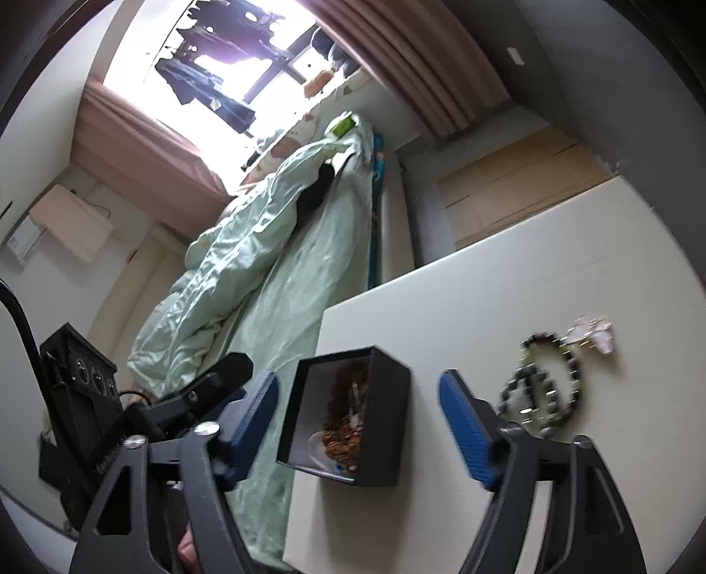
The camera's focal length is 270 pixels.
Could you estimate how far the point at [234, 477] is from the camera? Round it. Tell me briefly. It's roughly 6 cm from the lens.
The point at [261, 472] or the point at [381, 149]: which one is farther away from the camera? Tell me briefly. Probably the point at [381, 149].
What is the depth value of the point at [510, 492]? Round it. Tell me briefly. 4 cm.
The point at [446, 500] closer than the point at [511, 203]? yes
